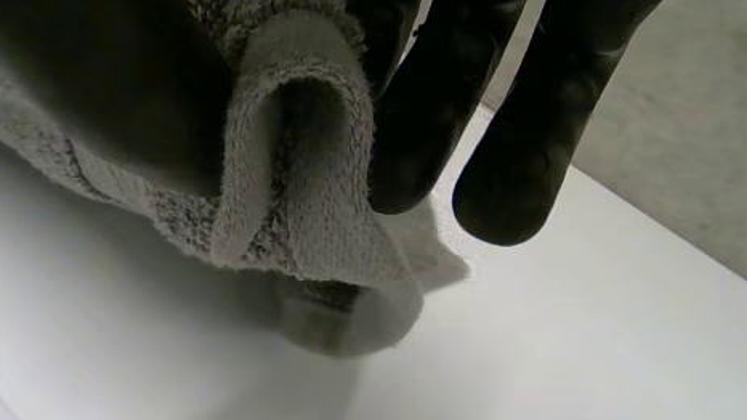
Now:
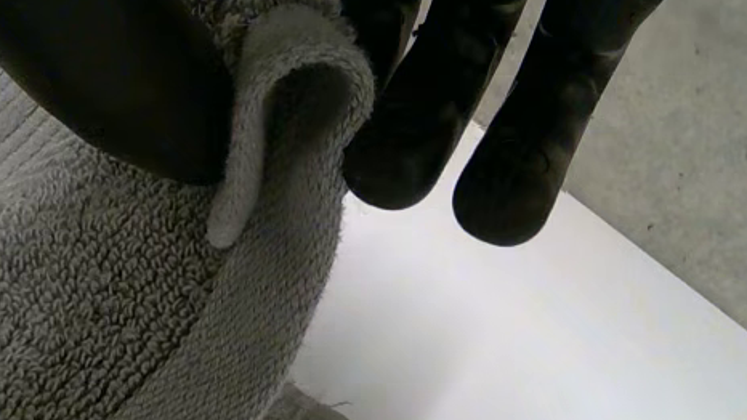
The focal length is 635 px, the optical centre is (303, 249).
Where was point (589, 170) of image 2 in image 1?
[644, 179]
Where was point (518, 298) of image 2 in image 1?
[580, 301]
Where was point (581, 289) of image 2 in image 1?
[636, 289]
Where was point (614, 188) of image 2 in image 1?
[668, 194]
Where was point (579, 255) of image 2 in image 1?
[635, 259]
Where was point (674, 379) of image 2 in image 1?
[722, 363]
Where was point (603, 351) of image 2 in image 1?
[656, 342]
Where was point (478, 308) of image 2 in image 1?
[546, 312]
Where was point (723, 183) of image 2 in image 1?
out of view
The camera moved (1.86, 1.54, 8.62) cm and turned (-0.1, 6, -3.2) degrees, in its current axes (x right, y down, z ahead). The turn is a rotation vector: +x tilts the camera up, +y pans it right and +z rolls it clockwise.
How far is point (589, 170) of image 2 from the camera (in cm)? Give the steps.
Same point in image 1: (644, 179)
Lens distortion: small
Without the rotation = (644, 179) rotated by (0.1, -6, 3.2) degrees = (566, 198)
Parallax in y = 198 − 170 = 28 px
Pixels from centre = 198 − 249 = -51 px
Depth = (focal length × move down − pixels from centre × move ahead) ÷ parallax = (635 × 1.54 − (-51) × 8.62) ÷ 28 = (977.9 − (-439.62)) ÷ 28 = 1417.52 ÷ 28 = 50.6 cm
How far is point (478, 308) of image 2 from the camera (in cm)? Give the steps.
Same point in image 1: (546, 312)
Lens distortion: small
Without the rotation = (546, 312) rotated by (0.1, -6, 3.2) degrees = (469, 320)
Parallax in y = 320 − 308 = 12 px
Pixels from centre = 320 − 249 = 71 px
Depth = (focal length × move down − pixels from centre × move ahead) ÷ parallax = (635 × 1.54 − 71 × 8.62) ÷ 12 = (977.9 − 612.02) ÷ 12 = 365.88 ÷ 12 = 30.5 cm
